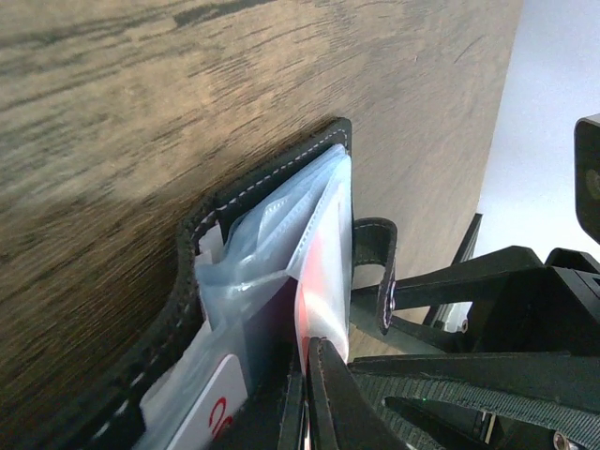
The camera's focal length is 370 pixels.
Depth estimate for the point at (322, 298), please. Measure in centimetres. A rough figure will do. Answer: About 10 cm
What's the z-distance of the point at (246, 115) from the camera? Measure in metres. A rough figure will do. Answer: About 0.08 m
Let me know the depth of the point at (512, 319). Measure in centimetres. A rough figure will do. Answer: About 15 cm
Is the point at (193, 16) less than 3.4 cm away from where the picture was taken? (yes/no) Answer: No
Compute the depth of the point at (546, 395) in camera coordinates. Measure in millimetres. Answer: About 96 mm
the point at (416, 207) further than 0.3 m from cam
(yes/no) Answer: No
